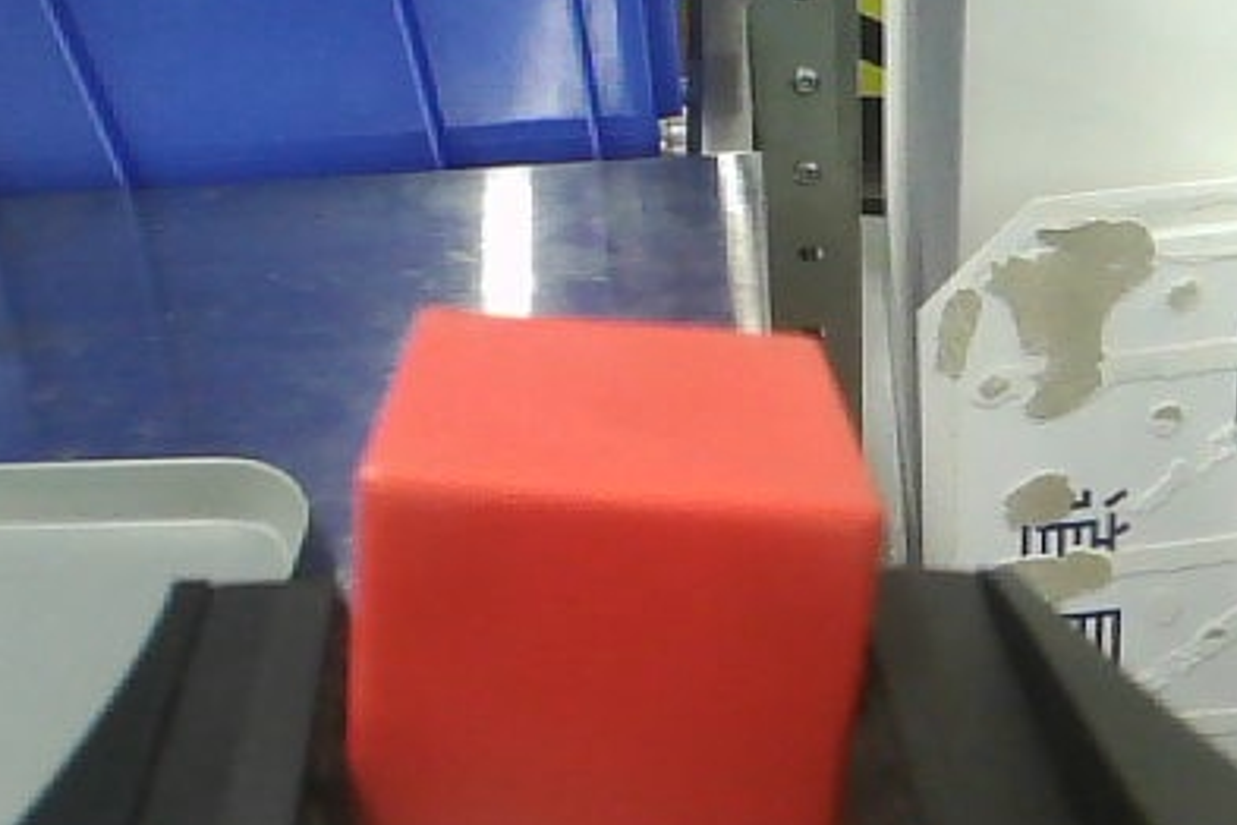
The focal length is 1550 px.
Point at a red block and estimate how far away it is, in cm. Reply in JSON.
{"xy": [624, 530], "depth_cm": 9.6}
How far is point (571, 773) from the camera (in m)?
0.10
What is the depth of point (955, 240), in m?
0.89
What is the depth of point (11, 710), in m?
0.39
